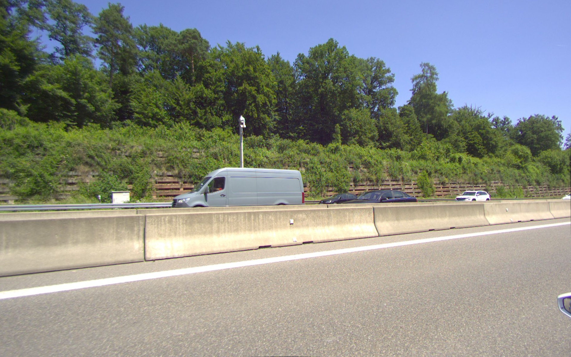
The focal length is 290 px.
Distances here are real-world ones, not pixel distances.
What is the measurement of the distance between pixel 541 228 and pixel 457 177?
45.8m

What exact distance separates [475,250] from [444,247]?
2.15 ft

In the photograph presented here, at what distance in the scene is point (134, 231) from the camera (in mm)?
5408

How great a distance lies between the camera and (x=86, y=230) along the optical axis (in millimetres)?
5052

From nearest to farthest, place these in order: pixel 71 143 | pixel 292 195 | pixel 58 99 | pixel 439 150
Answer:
pixel 292 195 < pixel 71 143 < pixel 58 99 < pixel 439 150

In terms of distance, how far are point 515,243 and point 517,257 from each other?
1.73 m

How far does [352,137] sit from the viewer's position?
195 ft

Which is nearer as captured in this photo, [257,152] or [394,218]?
[394,218]

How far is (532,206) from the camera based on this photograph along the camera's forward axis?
45.1ft

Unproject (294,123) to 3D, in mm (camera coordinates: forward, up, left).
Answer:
(71998, 13583, -1640)

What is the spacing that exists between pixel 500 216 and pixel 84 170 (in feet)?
92.7

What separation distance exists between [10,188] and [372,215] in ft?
86.5

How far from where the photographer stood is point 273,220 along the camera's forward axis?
6876 millimetres

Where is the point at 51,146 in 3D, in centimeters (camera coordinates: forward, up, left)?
(2361, 261, 1907)

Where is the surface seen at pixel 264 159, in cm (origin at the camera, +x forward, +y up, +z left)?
(3285, 233, 258)

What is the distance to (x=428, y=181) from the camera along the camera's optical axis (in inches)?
1835

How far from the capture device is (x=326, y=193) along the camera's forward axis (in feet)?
119

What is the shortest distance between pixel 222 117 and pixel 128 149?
23103mm

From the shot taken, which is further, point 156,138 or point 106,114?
point 106,114

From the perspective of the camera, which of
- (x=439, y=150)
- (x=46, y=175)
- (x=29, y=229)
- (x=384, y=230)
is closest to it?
(x=29, y=229)

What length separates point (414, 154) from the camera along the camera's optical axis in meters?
47.8

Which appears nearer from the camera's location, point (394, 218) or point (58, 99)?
point (394, 218)

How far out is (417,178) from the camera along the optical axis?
1791 inches
